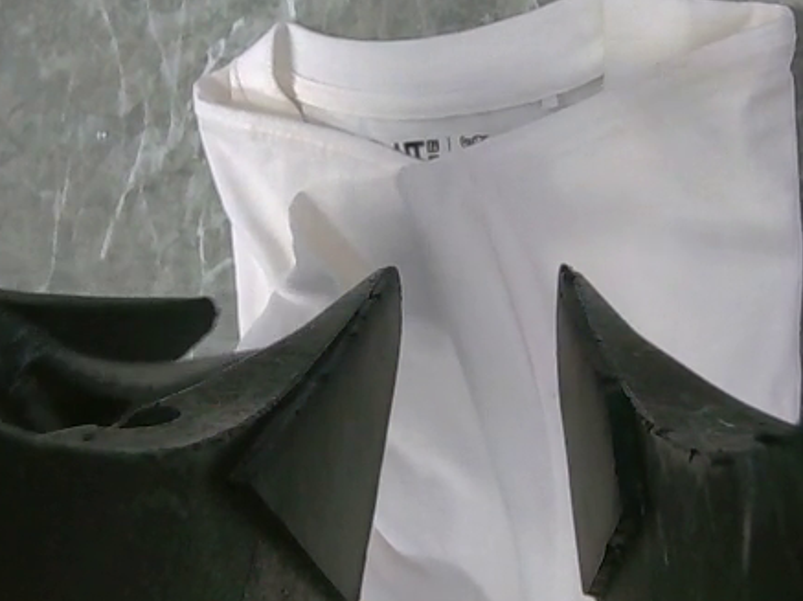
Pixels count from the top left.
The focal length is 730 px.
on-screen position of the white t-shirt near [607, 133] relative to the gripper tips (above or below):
Above
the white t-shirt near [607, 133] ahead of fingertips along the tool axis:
84 mm
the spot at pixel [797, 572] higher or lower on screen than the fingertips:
Lower
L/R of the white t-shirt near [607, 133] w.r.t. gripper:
Right
